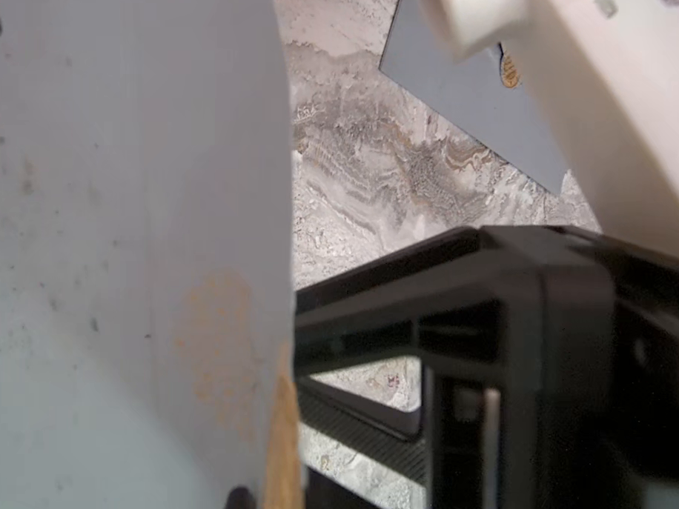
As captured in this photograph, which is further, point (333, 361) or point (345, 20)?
point (345, 20)

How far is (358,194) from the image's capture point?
0.283 meters

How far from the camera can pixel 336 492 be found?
4.34 inches

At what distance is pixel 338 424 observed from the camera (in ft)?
0.476

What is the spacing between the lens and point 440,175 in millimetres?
329

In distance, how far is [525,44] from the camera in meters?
0.107

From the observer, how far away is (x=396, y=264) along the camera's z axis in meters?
0.130

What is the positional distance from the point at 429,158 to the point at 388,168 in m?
0.037

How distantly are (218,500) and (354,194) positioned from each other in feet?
0.660

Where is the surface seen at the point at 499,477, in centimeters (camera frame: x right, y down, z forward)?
(2.3, 3.1, 8.1)

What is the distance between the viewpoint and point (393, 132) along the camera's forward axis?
0.294 m

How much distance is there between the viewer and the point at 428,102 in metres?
0.309

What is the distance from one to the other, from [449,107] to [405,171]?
0.167ft

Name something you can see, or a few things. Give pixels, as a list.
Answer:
- round brown seal (278,466)

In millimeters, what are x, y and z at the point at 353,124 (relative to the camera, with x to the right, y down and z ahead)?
(6, -66, 272)

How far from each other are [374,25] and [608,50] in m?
0.196
